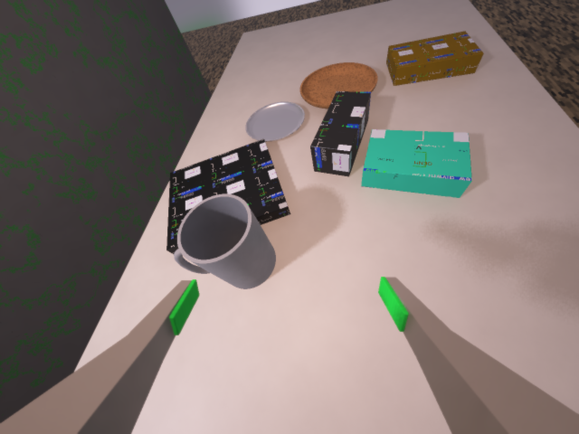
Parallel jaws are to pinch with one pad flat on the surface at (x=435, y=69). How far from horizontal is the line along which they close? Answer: around 0 deg
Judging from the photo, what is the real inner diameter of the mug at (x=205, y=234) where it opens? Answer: around 87 millimetres
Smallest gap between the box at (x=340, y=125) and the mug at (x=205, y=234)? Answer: around 168 millimetres
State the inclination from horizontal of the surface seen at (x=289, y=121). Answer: around 0 deg
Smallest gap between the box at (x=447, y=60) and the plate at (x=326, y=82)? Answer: around 38 millimetres
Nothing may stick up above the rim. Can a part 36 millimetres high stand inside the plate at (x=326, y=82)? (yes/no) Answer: no
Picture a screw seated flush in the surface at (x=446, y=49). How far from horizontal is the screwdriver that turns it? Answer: around 90 deg
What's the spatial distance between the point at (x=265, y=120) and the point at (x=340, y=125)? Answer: around 236 millimetres
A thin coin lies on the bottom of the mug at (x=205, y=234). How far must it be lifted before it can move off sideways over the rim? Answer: around 119 millimetres
